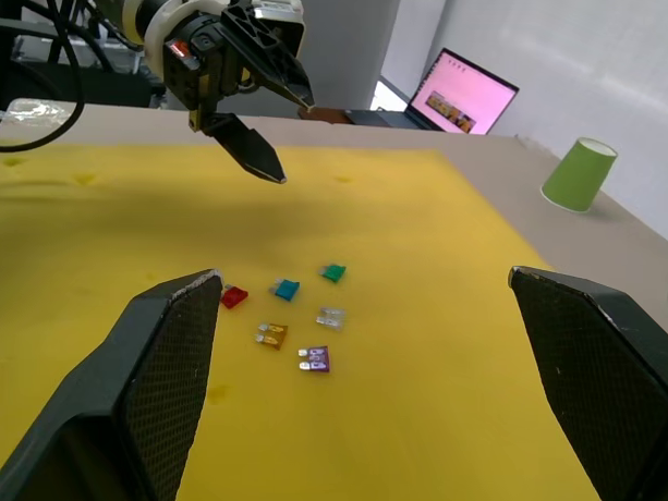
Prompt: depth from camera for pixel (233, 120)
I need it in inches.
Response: 12.6 inches.

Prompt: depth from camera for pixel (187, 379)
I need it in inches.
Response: 3.1 inches.

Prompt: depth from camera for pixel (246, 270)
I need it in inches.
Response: 12.6 inches.

